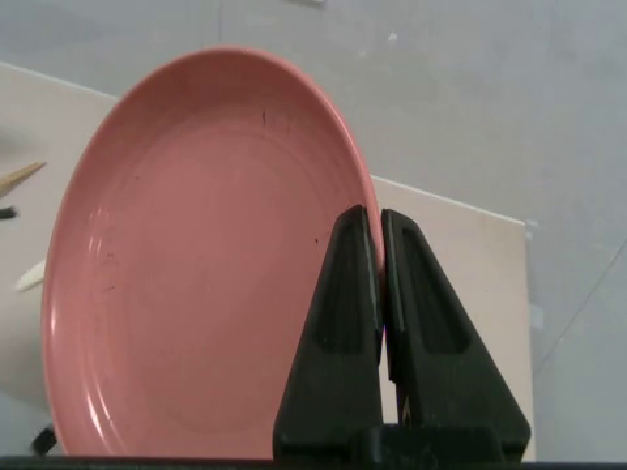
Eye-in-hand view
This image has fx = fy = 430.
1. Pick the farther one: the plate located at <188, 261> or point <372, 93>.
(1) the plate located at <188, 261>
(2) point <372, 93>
2
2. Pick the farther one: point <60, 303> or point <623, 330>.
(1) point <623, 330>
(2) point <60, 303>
1
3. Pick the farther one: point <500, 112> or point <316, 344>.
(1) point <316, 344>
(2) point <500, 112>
2
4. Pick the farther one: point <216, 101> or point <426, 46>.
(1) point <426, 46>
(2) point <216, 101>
1
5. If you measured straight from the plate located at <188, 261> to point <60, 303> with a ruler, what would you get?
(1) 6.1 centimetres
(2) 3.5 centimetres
1
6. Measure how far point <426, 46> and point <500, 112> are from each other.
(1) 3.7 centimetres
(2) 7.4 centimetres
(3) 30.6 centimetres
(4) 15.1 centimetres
4
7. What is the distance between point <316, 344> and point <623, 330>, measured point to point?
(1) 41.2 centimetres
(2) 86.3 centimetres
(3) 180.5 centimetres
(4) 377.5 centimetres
2
